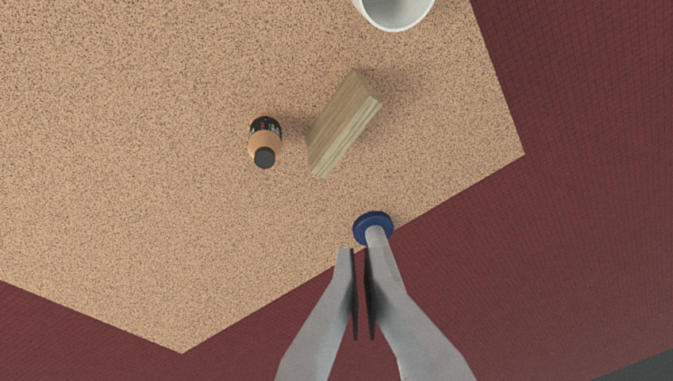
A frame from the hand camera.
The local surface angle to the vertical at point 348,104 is 0°.
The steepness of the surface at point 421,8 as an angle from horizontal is 89°.
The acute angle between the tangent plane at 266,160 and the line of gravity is 90°.
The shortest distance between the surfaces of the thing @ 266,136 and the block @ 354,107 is 4.1 centimetres.
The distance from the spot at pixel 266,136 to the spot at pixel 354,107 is 13.4 centimetres.
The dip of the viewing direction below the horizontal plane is 52°.
